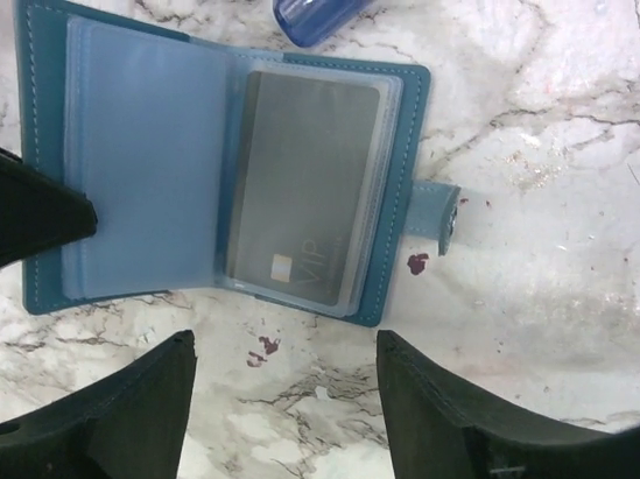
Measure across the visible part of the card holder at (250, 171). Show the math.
Physical size: about 13.2 cm
Edges: (26, 156), (412, 169)
Size in the image = sqrt((412 - 26)^2 + (169 - 156)^2) = 386 px
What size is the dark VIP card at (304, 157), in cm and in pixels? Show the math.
Physical size: about 8.6 cm
Edges: (285, 293), (315, 79)
Size in the image = sqrt((315 - 285)^2 + (293 - 79)^2) = 216 px
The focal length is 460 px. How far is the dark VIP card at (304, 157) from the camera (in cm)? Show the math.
Distance = focal length * physical size / size in the image = 460 * 8.6 / 216 = 18.3 cm
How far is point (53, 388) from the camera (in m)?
0.268
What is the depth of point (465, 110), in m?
0.168
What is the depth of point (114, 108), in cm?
14.9
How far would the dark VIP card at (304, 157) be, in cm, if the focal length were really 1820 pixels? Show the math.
Distance = focal length * physical size / size in the image = 1820 * 8.6 / 216 = 72.5 cm
